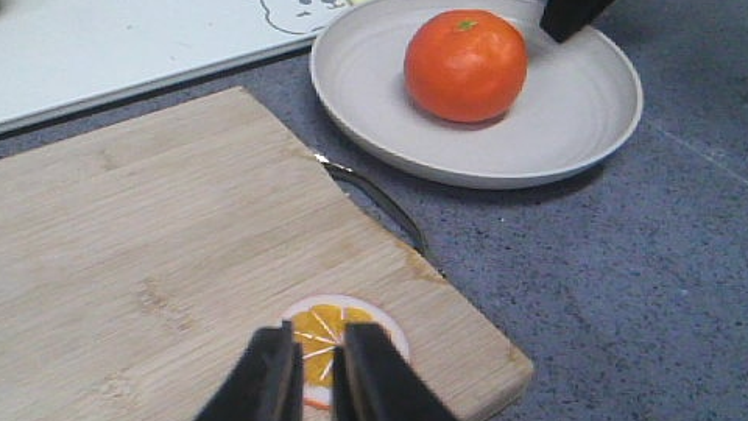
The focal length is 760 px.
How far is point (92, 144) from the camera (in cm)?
40.6
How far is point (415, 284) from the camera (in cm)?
34.9
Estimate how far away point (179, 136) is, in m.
0.416
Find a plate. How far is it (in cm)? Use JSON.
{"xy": [577, 106], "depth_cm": 48.2}
